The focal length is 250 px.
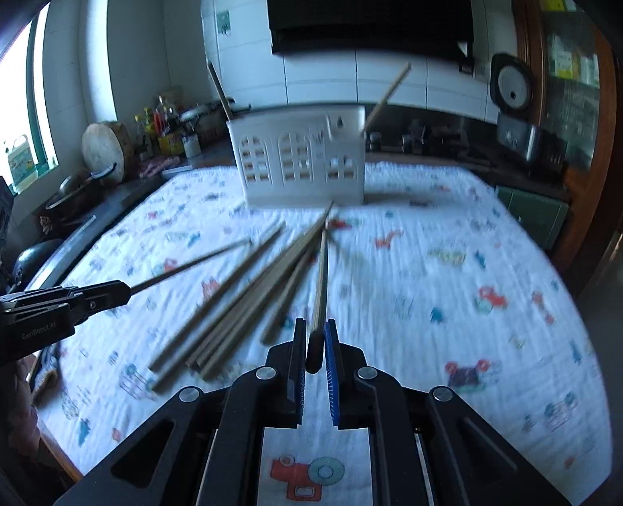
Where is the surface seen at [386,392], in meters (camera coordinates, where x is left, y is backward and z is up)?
(-0.022, -0.061, -0.040)

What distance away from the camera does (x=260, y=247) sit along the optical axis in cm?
28.8

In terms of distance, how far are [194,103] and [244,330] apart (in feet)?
4.427

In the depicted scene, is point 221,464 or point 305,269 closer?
point 221,464

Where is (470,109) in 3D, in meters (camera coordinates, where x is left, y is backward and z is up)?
(-0.771, -0.866, 0.709)

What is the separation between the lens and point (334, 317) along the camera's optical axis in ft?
0.679

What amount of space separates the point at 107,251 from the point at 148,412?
33.7 centimetres

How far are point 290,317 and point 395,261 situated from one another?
0.424 ft

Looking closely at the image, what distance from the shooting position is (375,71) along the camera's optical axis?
0.870m

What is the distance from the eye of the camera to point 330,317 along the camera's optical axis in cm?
20.8

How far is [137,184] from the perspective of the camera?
690mm

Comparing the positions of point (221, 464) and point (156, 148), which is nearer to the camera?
point (221, 464)

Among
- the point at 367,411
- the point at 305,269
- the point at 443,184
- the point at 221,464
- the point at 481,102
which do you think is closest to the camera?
the point at 221,464

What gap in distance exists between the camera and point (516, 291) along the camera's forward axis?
203 mm

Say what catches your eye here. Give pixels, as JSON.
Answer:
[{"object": "pale wooden chopstick", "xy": [321, 273]}]

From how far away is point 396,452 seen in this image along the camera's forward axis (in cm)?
3.9

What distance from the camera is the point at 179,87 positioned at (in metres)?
0.973

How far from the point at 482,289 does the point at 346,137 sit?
24.9 centimetres
